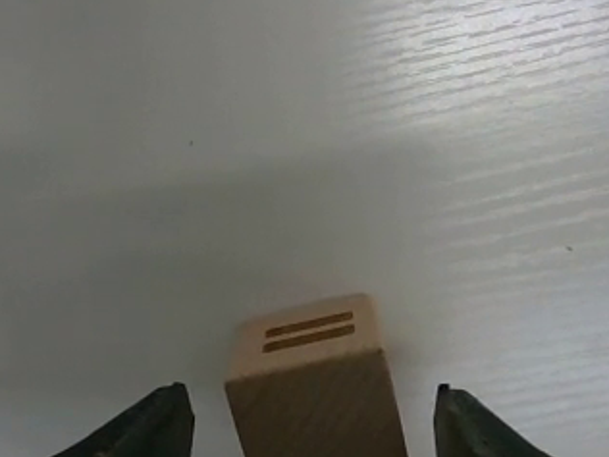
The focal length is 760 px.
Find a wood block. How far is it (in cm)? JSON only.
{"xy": [311, 394], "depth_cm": 13.3}
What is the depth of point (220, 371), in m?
0.17
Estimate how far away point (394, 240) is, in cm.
15.7
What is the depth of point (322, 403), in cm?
13.3
